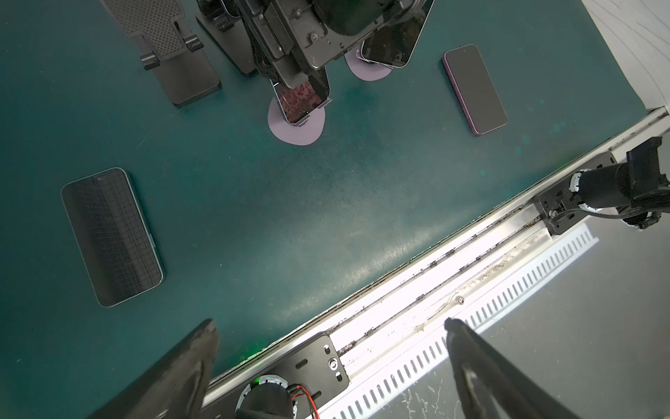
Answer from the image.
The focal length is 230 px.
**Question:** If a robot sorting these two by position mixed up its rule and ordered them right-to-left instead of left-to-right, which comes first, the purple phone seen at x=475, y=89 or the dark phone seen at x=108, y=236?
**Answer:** the purple phone

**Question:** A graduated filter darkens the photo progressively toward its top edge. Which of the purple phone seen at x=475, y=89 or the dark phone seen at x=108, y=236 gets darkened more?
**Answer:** the purple phone

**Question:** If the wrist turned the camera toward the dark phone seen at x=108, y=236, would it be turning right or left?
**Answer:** left

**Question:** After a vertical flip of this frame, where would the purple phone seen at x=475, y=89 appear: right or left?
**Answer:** right

